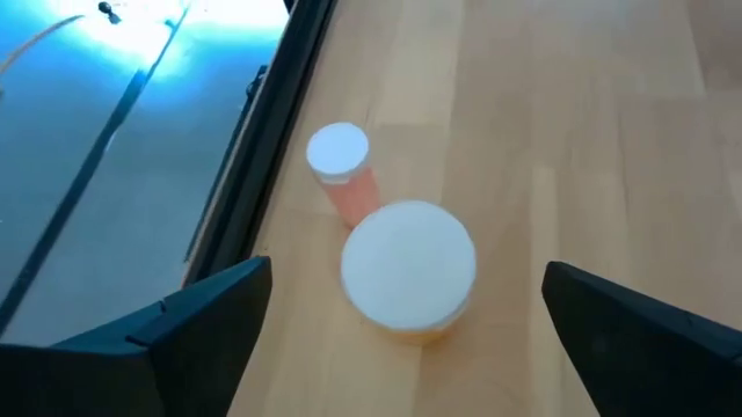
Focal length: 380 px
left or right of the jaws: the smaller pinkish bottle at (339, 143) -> I'd say left.
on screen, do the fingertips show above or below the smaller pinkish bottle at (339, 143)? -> The fingertips appear below the smaller pinkish bottle at (339, 143) in the frame.
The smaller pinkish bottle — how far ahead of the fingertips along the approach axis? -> 5.9 cm from the fingertips.
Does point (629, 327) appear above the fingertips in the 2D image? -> No.
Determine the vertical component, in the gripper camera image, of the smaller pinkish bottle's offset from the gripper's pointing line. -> About 2.9 cm up.
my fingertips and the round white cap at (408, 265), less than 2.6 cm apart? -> Yes.
